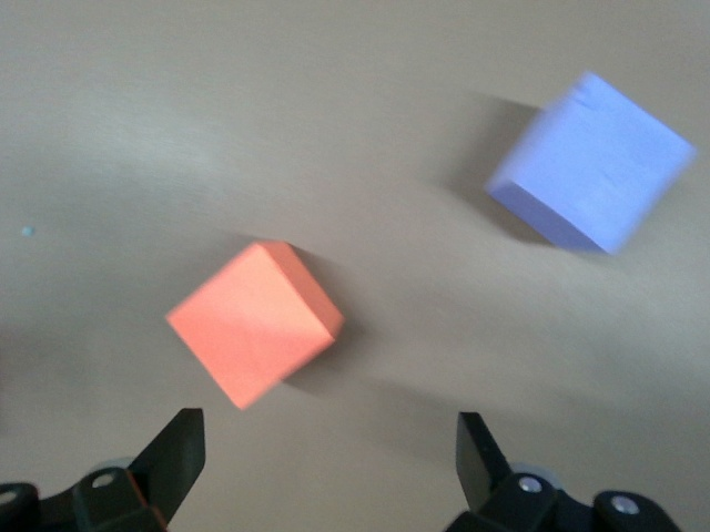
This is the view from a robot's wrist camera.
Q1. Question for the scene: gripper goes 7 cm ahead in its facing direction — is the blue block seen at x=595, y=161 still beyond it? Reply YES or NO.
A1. NO.

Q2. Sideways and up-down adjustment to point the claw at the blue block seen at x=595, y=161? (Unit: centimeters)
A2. Shift 12 cm right and 11 cm up.

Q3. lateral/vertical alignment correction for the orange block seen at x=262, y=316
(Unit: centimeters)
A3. Translate 4 cm left and 4 cm up.

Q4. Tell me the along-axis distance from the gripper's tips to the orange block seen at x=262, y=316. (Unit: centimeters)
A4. Around 5 cm forward.

